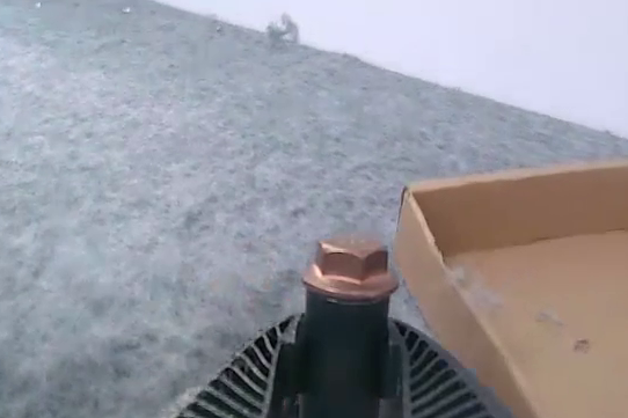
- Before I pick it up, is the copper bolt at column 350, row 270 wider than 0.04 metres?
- no
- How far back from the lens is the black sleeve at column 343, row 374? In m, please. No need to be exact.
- approximately 0.11 metres
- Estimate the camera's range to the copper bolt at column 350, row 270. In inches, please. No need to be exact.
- approximately 4 inches
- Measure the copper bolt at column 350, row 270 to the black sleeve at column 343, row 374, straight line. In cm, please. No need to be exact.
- approximately 2 centimetres
